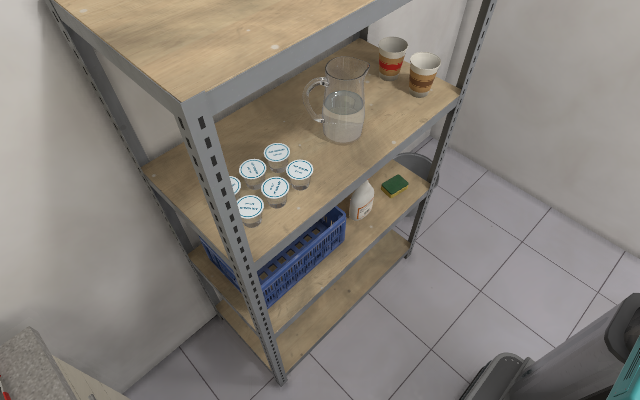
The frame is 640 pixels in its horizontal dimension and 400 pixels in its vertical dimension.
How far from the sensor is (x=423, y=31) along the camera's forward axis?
5.873 feet

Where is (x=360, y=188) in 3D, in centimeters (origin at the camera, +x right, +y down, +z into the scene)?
(14.3, -4.1, 141.4)

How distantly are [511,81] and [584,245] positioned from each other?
3.090 feet

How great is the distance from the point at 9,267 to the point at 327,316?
1.181 meters

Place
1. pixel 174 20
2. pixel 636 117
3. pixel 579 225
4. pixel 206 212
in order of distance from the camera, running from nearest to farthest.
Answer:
pixel 174 20 → pixel 206 212 → pixel 636 117 → pixel 579 225

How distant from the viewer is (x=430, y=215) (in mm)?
2233

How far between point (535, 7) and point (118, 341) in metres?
2.154

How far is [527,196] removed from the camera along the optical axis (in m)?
2.308

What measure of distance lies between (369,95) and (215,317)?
4.132ft

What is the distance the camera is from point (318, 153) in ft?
3.624

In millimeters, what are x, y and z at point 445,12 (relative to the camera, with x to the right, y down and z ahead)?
(574, -858, 1837)

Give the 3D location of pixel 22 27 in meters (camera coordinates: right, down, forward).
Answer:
(-0.538, -0.312, 0.726)

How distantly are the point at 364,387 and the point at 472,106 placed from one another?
5.172 ft

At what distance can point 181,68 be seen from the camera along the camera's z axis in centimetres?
56.3

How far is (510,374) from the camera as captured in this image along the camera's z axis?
146.7cm

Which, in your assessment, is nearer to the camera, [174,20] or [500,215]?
[174,20]

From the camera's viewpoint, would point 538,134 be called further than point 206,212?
Yes

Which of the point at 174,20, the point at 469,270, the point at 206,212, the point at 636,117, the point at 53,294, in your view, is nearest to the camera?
the point at 174,20

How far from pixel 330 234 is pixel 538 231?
1.404 meters

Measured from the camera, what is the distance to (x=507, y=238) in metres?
2.137

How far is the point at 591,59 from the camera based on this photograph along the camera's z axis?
1689mm

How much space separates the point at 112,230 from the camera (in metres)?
1.146

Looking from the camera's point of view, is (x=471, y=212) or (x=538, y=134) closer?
(x=538, y=134)
